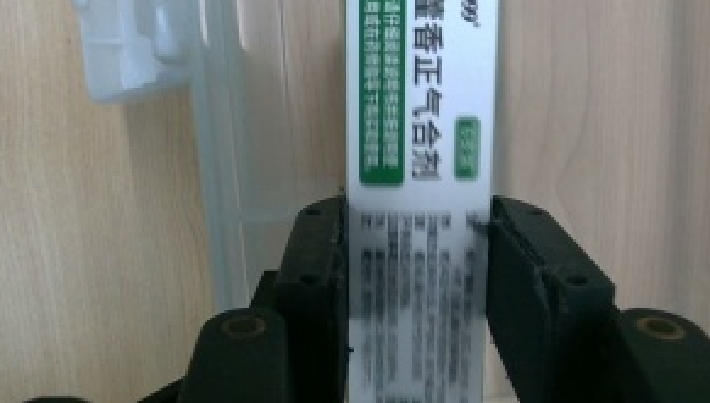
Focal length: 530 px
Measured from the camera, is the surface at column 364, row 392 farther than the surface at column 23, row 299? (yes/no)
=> no
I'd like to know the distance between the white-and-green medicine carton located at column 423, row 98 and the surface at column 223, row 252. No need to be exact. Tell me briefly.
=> Around 5 inches.
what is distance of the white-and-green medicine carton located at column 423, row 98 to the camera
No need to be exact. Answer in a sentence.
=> The camera is 4 inches from the white-and-green medicine carton located at column 423, row 98.
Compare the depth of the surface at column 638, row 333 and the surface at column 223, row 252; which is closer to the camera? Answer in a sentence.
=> The surface at column 638, row 333 is closest.
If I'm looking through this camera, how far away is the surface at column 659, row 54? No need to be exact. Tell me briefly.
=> Around 8 inches.
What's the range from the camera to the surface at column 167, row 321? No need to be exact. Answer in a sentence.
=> It's roughly 8 inches from the lens.
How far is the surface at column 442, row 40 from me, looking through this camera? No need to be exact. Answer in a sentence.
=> The camera is 4 inches from the surface at column 442, row 40.
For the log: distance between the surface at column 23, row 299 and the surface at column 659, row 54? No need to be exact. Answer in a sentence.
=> My estimate is 10 inches.
